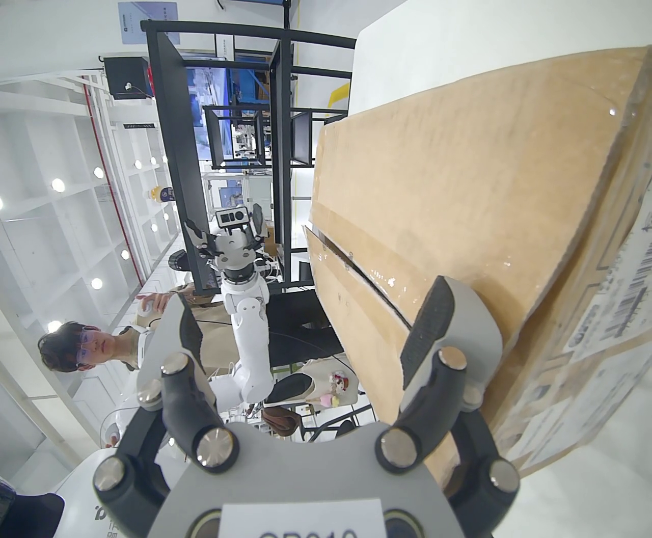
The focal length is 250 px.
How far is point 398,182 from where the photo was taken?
0.469 feet

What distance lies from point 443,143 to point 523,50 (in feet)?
0.755

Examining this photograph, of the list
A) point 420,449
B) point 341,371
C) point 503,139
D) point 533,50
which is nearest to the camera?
point 420,449

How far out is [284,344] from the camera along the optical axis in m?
0.941

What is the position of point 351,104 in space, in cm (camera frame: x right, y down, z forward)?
(6.7, -40.9, 60.2)

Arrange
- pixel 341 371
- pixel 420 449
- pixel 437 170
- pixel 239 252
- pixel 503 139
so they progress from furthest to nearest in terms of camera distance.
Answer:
pixel 341 371 → pixel 239 252 → pixel 437 170 → pixel 503 139 → pixel 420 449

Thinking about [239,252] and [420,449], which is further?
[239,252]

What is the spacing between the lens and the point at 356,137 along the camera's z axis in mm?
190

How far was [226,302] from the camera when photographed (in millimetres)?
541

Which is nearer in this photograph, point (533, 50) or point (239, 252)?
point (533, 50)

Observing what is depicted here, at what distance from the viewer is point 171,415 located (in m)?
0.061

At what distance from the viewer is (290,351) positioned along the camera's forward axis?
0.941m

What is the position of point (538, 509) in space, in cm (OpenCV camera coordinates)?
(22.4, 25.3, 23.0)

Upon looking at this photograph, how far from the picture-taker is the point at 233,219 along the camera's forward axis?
19.68 inches

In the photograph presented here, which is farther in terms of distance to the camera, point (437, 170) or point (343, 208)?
point (343, 208)

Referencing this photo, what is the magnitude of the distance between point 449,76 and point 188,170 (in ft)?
2.580

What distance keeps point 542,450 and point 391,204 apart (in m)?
0.184

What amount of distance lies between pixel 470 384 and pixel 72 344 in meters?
1.229

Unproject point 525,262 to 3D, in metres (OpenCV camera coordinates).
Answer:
(0.063, -0.001, 0.075)

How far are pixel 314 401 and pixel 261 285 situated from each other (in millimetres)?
983

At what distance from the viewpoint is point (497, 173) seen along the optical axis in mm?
82

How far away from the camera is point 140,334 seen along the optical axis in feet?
3.024

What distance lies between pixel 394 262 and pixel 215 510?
0.133m
